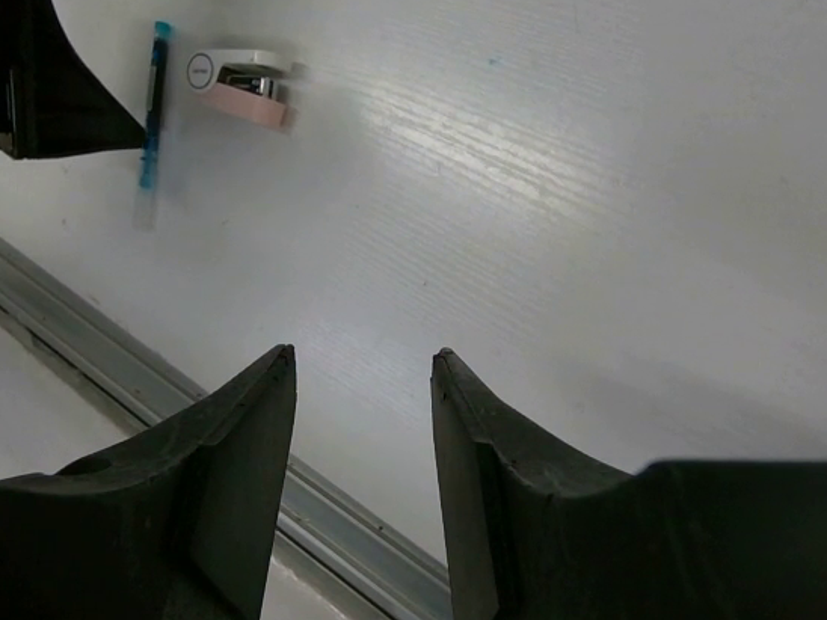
Input: Approach-axis distance from fingertips to the pen located at (x=145, y=213), please. Report lengths in centimeters. A rough figure will do. Format: JSON
Output: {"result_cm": 22}
Input: Which side of the fingers is the pen located at (x=145, y=213) on, and how far over? Report lengths in centimeters. A rough figure will do. Format: JSON Positive means left.
Output: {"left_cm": 16}
